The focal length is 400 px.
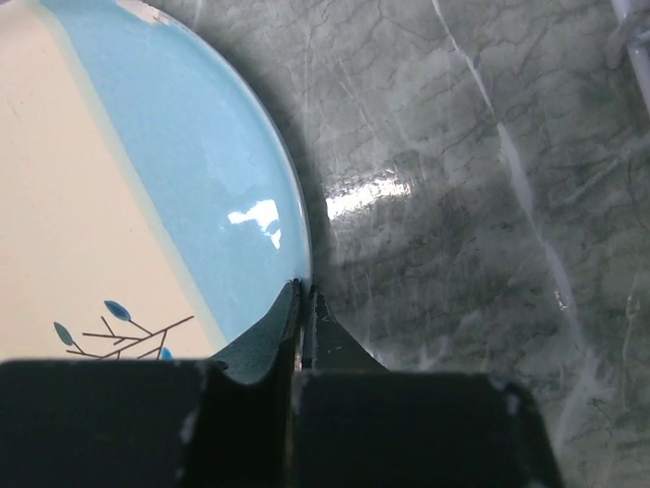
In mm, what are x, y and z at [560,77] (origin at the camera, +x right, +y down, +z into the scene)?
(76, -54, 126)

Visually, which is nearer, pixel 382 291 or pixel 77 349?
pixel 382 291

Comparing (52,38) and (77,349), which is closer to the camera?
(52,38)

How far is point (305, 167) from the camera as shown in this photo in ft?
0.501

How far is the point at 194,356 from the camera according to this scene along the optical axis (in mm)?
166

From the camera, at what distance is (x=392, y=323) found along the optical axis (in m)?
0.155

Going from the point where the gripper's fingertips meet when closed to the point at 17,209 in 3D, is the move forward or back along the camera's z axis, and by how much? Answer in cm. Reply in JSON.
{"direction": "forward", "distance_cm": 2.4}

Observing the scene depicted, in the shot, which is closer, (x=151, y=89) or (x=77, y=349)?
(x=151, y=89)

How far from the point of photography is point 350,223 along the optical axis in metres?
0.152

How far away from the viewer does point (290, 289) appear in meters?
0.136

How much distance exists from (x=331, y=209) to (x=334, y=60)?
0.177 feet

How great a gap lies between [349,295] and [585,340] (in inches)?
3.34

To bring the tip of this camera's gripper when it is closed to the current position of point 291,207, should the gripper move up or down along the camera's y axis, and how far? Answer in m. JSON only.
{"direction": "up", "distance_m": 0.032}

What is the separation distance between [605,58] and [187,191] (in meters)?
0.146

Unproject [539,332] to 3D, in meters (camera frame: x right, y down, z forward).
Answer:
(0.077, 0.031, 0.141)

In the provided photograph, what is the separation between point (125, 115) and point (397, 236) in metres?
0.112

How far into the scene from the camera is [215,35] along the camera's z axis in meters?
0.152

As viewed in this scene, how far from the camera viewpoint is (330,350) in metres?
0.086

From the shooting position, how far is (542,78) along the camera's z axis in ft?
0.417

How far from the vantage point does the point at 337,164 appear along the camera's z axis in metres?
0.149

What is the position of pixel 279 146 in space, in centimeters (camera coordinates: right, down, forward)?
(-1.5, -3.5, 13.9)

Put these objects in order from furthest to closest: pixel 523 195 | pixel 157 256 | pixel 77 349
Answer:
pixel 77 349 > pixel 157 256 > pixel 523 195

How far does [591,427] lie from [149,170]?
18.9cm

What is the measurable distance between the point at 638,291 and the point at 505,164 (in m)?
0.061

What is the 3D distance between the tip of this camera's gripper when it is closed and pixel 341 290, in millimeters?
16

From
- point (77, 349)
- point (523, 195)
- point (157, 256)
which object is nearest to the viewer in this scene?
point (523, 195)

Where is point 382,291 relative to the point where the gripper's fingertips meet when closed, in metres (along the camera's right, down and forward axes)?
(0.029, 0.000, 0.004)
